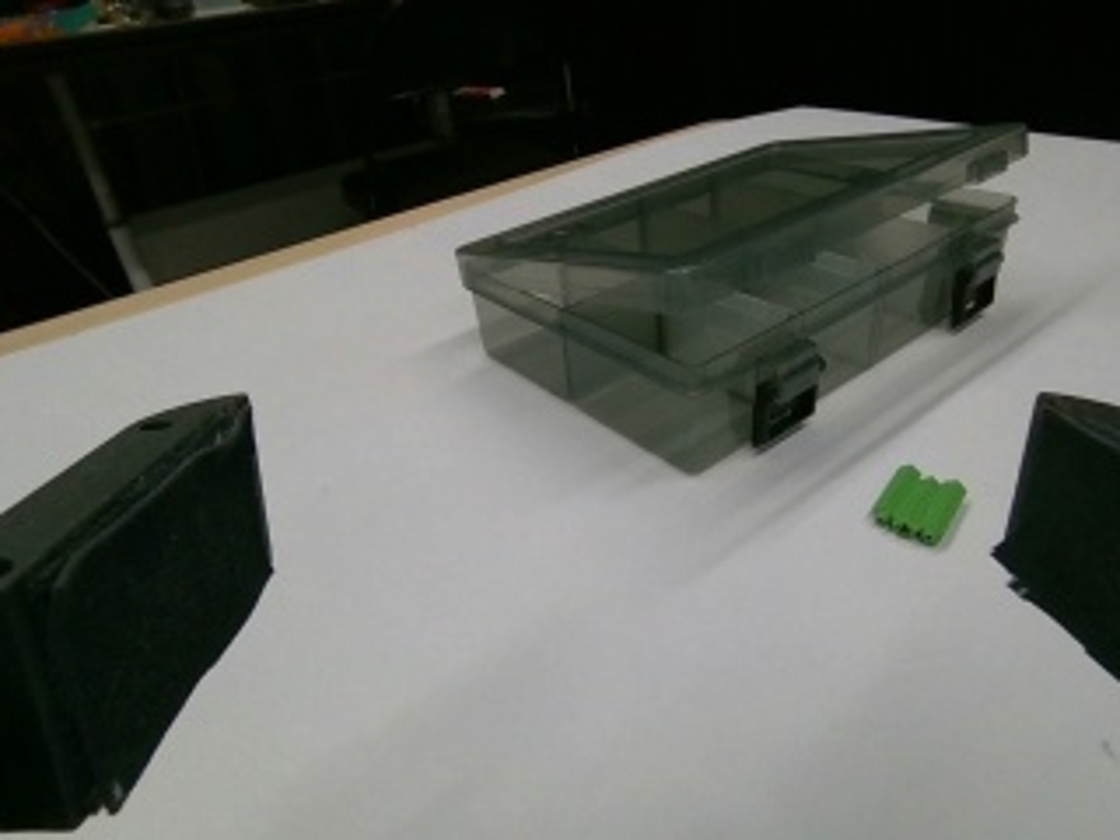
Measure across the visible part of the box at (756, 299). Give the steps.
Actual size ≈ 20.8 cm
Edges: (528, 375), (1013, 214)
Apparent size = √((1013 − 528)² + (375 − 214)²) = 511 px
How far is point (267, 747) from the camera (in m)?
0.18
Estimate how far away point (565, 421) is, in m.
0.28
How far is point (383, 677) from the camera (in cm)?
19.2
